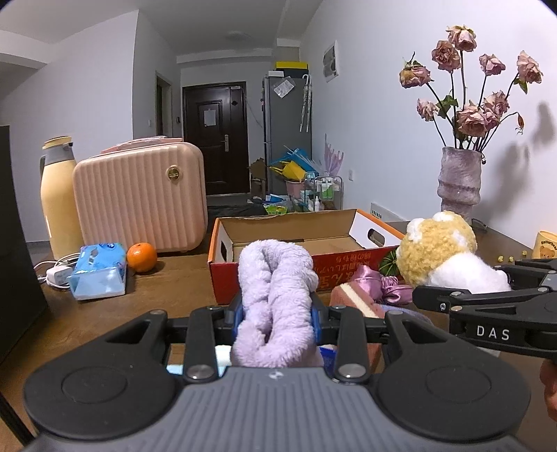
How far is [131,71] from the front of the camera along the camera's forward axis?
201.2 centimetres

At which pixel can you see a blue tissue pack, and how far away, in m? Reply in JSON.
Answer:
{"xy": [99, 271], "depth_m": 0.353}

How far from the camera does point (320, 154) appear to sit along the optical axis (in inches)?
105.58

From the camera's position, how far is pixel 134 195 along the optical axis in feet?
1.55

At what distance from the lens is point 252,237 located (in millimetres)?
577

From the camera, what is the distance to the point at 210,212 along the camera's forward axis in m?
1.35

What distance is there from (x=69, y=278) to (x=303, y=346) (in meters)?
0.42

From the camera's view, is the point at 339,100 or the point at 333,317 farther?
the point at 339,100

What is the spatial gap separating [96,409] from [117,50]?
3.19m

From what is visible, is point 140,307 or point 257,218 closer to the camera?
point 140,307

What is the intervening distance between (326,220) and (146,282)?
40.5 cm

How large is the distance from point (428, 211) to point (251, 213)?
869mm

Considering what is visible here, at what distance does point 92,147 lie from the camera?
7.218 feet

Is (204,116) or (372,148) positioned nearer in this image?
(372,148)

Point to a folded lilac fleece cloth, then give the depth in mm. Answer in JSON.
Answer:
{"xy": [277, 285], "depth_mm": 126}

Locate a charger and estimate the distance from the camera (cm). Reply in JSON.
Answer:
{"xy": [57, 273], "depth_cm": 37.1}

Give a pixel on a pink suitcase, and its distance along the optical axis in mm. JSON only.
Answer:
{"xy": [139, 198], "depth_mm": 476}

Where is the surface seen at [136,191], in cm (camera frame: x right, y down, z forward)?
(-28.6, -8.3, 47.0)

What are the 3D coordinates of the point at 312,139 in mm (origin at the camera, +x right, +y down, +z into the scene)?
(417, -1105, 2937)

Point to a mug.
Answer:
(545, 245)

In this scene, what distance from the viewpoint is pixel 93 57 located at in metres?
1.83

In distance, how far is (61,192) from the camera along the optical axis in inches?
17.67

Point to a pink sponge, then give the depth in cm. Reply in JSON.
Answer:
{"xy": [352, 299], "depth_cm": 25.7}
